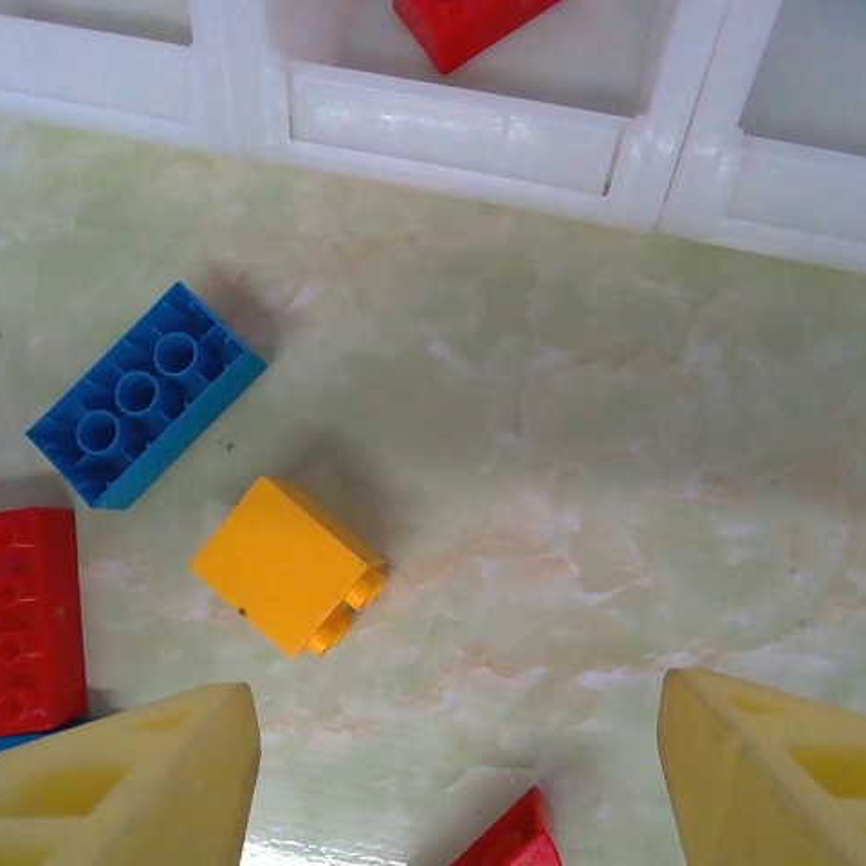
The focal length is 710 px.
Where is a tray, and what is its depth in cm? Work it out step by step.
Position in the image: (457, 136)
Edge pixels: (242, 115), (688, 115)
Size in pixels = 688 - 242 = 446 px
True size ≈ 12.0 cm
Depth = focal length · true size / size in pixels = 710 · 12.0 / 446 = 19.1 cm
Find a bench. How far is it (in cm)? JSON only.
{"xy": [619, 453], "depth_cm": 21.4}
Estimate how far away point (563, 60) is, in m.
0.230
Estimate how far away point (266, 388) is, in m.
0.226
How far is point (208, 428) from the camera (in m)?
0.225
